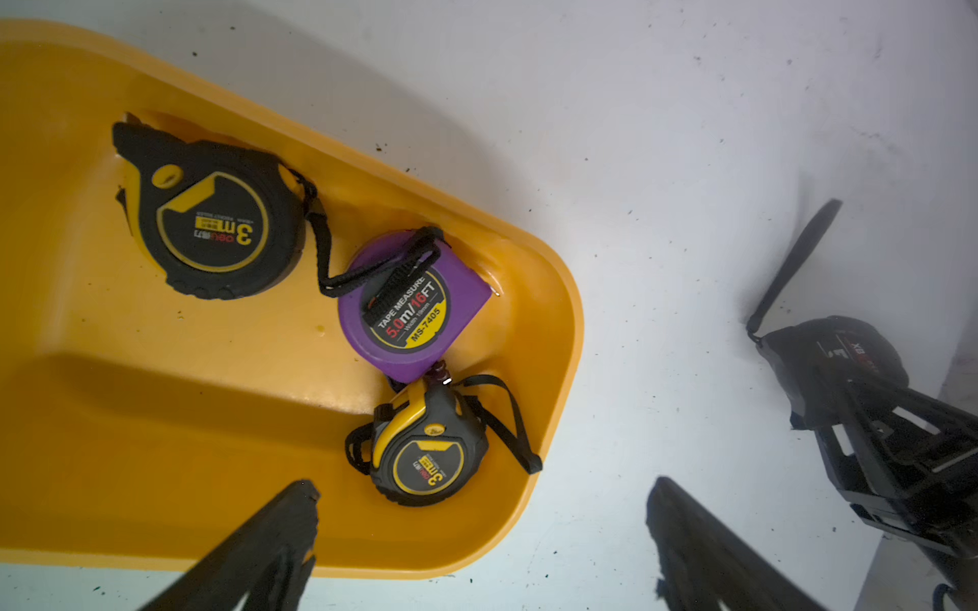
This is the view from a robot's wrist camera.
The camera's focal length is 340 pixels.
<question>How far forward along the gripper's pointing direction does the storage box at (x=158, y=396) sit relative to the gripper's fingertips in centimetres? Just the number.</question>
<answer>7.2</answer>
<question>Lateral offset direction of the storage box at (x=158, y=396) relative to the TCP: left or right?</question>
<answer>left</answer>
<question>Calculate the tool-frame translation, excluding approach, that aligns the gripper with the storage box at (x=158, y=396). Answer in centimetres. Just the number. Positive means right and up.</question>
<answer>[-16.5, -3.1]</answer>
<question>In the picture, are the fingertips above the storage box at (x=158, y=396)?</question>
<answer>no</answer>
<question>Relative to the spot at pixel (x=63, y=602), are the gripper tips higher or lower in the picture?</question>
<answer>higher</answer>
